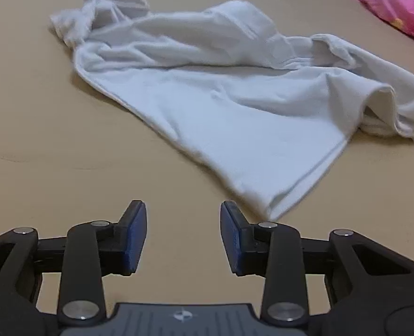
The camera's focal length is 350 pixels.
The distance from the camera to the white garment at 233,93 comes out to 37 centimeters.
The depth of the surface at 64,186 is 25 centimeters.
As far as I can tell, the surface at 172,56 is 39 centimeters from the camera.
The photo places the surface at 378,44 at a depth of 64 centimeters.
Measured from the camera, the surface at 99,29 is 41 centimeters away.
Seen from the camera, the surface at 375,98 lies further off than the surface at 231,313 by about 29 centimeters.
The surface at 173,205 has a depth from the camera of 26 centimeters.
From the white garment at 233,93 to the surface at 375,98 it is 16 centimeters.
